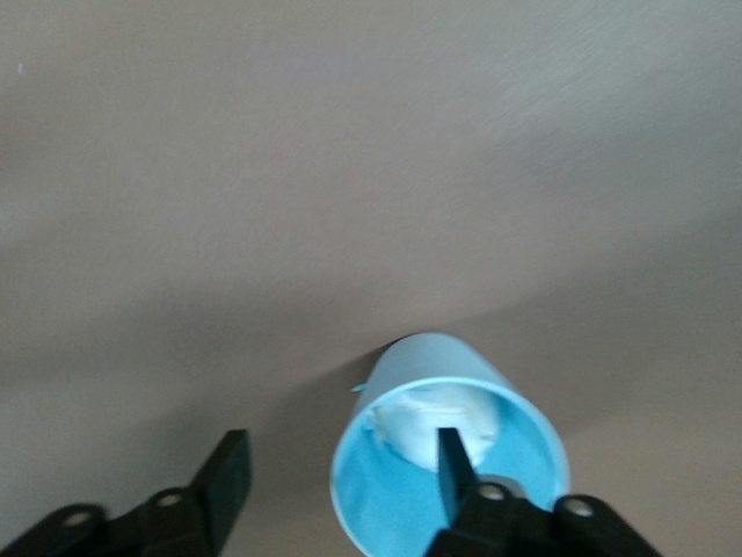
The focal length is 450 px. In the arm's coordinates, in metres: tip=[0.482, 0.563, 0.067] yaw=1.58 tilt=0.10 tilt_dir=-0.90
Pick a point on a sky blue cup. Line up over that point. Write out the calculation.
Sky blue cup: at (387, 504)
Going straight down, the gripper lands at: (344, 443)
Offset right in the picture ≈ 0.015 m
Offset up in the picture ≈ -0.027 m
Picture right, in the arm's axes = (cos(yaw), sin(yaw)) = (cos(1.58), sin(1.58)) = (-0.009, 1.000)
Picture up, in the arm's axes = (-sin(yaw), cos(yaw)) = (-1.000, -0.009)
Move = offset right × picture right + offset up × picture up = 0.015 × (-0.009, 1.000) + (-0.027) × (-1.000, -0.009) = (0.027, 0.015) m
New position = tip + move = (0.482, 0.563) + (0.027, 0.015) = (0.509, 0.578) m
Distance to move = √(0.027² + 0.015²) = 0.031 m
Lined up to begin with (within 0.02 m)? 0.031 ≥ 0.02, so no
